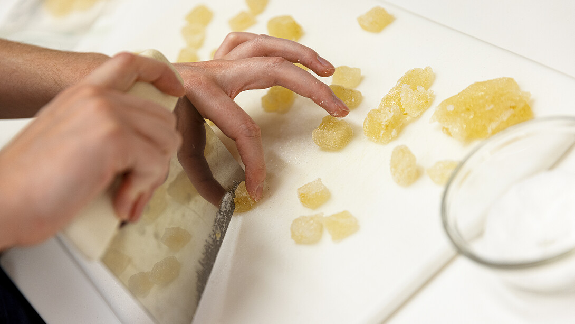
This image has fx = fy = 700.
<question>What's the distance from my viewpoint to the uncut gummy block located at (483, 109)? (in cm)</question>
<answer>around 41.8 centimeters</answer>
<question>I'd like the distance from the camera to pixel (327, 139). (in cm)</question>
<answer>around 45.0 centimeters</answer>
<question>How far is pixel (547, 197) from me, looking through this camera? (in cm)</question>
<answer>around 36.0 centimeters</answer>
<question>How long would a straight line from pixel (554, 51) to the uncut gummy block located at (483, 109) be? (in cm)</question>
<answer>around 8.4 centimeters</answer>
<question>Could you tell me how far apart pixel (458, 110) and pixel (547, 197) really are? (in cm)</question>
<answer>around 8.8 centimeters</answer>
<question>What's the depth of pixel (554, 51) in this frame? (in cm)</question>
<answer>around 46.2 centimeters</answer>
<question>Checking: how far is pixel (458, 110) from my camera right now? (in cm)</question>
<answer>around 42.6 centimeters</answer>
